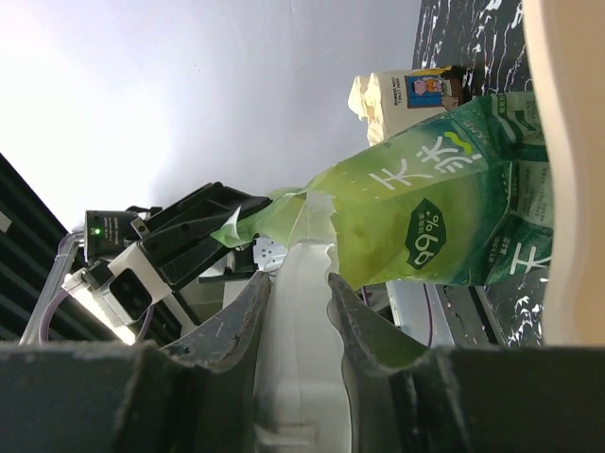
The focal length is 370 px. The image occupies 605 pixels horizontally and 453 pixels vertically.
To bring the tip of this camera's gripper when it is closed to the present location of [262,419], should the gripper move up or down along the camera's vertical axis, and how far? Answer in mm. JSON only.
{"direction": "down", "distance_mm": 28}

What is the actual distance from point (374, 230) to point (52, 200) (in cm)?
105.1

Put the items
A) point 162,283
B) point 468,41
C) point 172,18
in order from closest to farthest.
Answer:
point 162,283
point 468,41
point 172,18

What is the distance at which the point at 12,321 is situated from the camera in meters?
2.286

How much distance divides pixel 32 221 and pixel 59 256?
171.8cm

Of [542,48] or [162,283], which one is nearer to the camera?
[542,48]

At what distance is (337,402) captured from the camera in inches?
3.66

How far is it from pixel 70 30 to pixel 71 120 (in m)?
0.205

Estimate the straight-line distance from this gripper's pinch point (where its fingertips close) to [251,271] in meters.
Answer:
0.572

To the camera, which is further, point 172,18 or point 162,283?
point 172,18

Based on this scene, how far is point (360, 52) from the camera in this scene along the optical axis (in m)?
0.702

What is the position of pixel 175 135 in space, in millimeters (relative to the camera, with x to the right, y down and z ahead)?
(-296, -215, 834)

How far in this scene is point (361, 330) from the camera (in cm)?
8.5

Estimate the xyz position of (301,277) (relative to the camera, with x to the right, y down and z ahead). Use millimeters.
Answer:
(-2, 17, 136)

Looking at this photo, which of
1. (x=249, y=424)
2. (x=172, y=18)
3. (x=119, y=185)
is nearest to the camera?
(x=249, y=424)

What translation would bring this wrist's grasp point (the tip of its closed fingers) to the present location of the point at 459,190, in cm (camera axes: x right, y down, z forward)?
(10.0, -4.5, 8.8)

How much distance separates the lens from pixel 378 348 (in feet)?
0.236

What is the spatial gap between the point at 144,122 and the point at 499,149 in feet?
2.487

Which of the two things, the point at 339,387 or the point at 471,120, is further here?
the point at 471,120

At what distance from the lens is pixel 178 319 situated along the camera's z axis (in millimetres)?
4098

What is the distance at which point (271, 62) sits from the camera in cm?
71.3

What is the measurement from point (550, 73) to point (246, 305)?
11.1cm

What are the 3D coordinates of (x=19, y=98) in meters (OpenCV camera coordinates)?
(-0.586, -0.270, 0.748)

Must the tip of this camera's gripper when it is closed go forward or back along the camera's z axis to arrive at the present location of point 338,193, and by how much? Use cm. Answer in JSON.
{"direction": "forward", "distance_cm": 6.6}

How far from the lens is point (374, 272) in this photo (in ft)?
0.725

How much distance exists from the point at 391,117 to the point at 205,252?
30.3 cm

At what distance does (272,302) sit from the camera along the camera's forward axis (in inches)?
4.83
